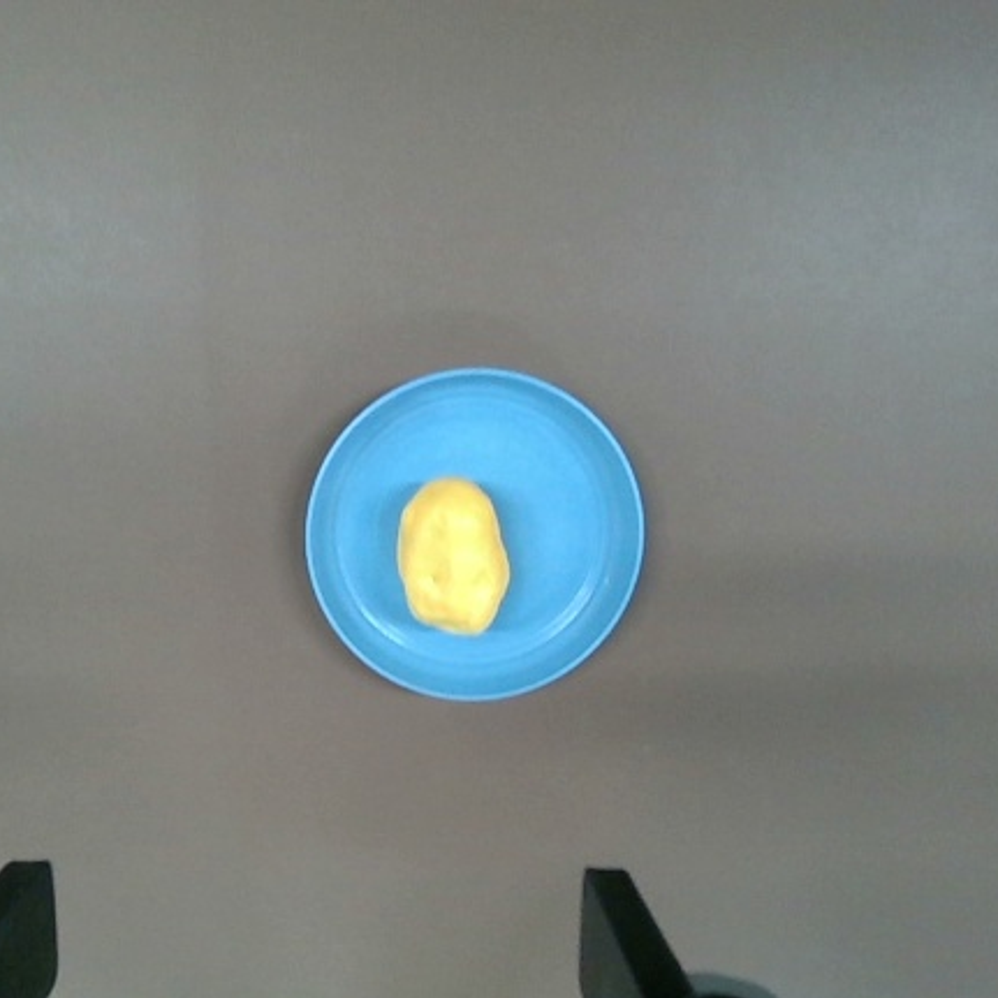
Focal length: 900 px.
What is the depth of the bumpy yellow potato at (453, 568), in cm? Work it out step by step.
Physical size ≈ 8.7 cm
Edges: (453, 478), (453, 630)
Apparent size = 630 - 478 = 152 px
Distance from the camera = focal length * physical size / apparent size = 900 * 8.7 / 152 = 51.5 cm
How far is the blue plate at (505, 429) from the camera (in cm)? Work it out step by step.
Physical size ≈ 19.7 cm
Edges: (306, 533), (642, 533)
Apparent size = 642 - 306 = 336 px
Distance from the camera = focal length * physical size / apparent size = 900 * 19.7 / 336 = 52.8 cm
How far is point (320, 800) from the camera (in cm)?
58.5
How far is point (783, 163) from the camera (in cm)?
50.1
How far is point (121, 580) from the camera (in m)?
0.558
